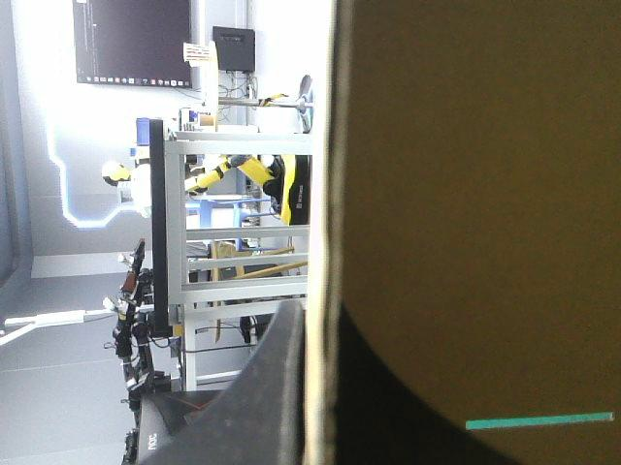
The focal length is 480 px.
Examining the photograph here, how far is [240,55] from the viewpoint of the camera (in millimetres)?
5237

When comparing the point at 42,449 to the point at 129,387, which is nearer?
the point at 129,387

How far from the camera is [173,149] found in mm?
1586

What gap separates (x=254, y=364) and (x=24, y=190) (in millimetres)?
5868

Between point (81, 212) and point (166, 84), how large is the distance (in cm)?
171.6

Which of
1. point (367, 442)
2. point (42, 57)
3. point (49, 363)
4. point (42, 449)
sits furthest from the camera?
point (42, 57)

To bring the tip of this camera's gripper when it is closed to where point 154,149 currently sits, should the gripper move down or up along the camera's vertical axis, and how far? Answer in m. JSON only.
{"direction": "up", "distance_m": 0.222}

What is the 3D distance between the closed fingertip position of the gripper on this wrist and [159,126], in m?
1.523

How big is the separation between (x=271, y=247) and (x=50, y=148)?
2736mm

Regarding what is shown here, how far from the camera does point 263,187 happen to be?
350.7cm

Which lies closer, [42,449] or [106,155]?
[42,449]

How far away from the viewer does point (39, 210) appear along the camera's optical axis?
524.6 cm

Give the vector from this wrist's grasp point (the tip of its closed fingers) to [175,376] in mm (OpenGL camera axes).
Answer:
(-648, -795, -2254)

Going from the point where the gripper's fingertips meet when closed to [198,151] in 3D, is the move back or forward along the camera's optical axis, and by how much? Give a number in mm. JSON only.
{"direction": "forward", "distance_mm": 1495}

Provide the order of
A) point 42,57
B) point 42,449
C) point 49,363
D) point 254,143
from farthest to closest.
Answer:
point 42,57 > point 49,363 > point 42,449 > point 254,143

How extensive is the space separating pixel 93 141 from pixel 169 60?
119.3 cm

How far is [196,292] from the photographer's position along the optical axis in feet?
5.931

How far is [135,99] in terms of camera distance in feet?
16.924

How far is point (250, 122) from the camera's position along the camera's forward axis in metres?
5.045

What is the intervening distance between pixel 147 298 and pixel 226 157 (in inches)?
57.40

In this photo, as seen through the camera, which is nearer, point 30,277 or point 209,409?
point 209,409

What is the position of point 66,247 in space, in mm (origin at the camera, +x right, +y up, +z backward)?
(-2702, -439, -5445)

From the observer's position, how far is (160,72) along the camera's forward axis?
201.55 inches

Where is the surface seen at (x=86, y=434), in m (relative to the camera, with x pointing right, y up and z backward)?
(-1.302, -1.343, -2.874)

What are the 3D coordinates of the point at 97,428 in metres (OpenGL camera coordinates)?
(-1.260, -1.330, -2.922)

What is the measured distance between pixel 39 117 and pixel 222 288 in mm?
4097

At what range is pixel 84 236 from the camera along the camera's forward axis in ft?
17.940
